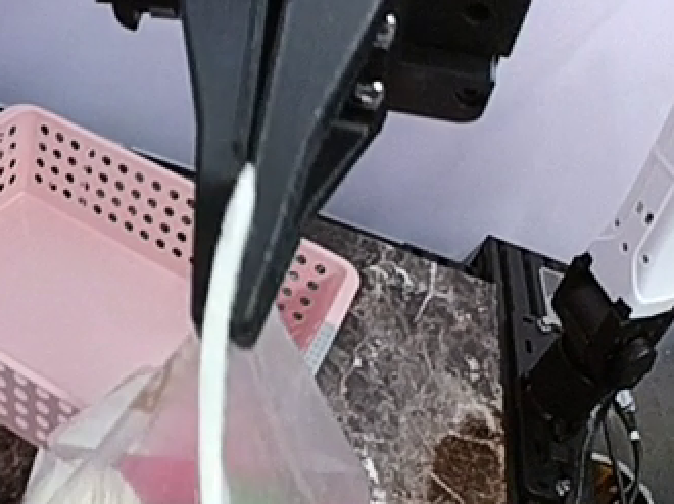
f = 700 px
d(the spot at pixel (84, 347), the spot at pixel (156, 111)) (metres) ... 0.314
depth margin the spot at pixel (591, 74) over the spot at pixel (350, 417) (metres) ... 0.131
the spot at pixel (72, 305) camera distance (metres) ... 0.474
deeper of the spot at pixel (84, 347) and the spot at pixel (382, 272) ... spot at pixel (382, 272)
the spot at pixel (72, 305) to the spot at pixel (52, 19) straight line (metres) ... 0.327
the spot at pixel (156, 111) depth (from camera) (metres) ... 0.685
